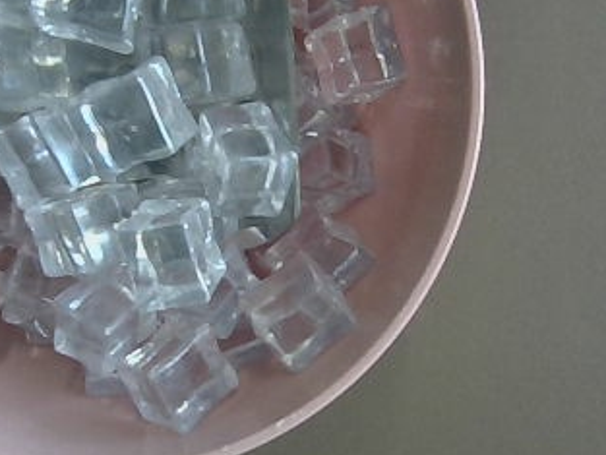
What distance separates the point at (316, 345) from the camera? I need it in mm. Maybe 251mm.
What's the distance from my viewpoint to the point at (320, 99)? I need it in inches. Around 10.9in.
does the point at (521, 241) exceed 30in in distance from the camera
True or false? False
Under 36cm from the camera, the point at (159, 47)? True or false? True
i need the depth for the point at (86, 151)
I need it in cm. About 23.2cm.
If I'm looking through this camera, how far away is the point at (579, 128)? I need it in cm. 33.5cm.
